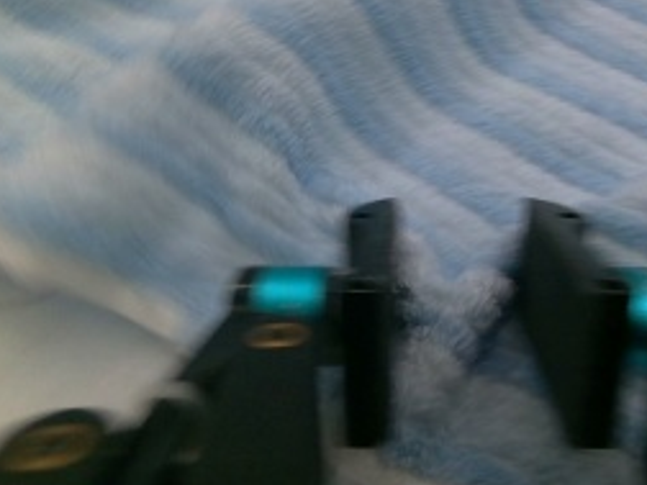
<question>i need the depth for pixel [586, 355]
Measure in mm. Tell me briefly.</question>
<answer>Relative to the camera, pixel [586, 355] sits at a depth of 71 millimeters.</answer>
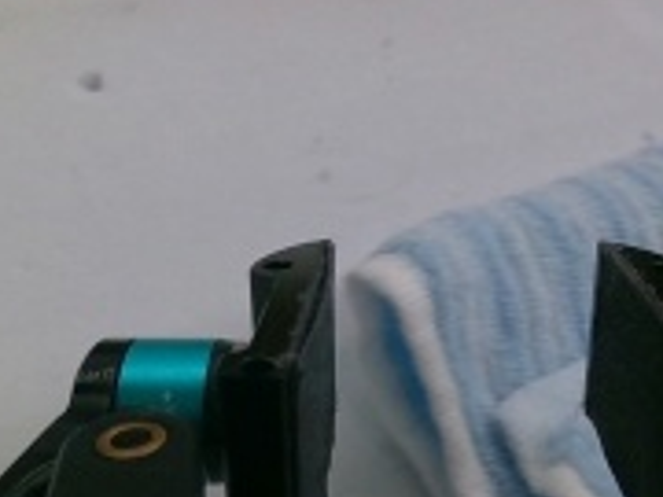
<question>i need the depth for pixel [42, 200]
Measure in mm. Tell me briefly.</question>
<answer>Relative to the camera, pixel [42, 200] sits at a depth of 168 millimeters.</answer>
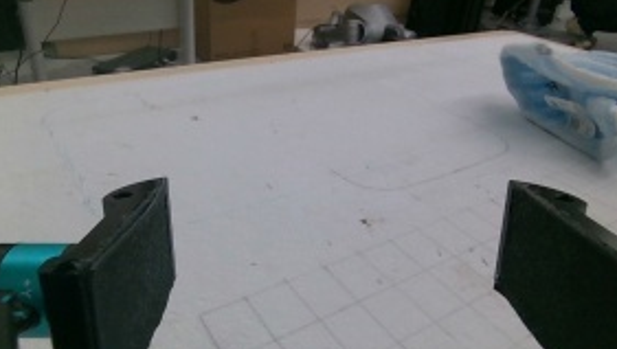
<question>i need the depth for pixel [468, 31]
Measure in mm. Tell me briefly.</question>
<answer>Relative to the camera, pixel [468, 31] sits at a depth of 1560 millimeters.</answer>
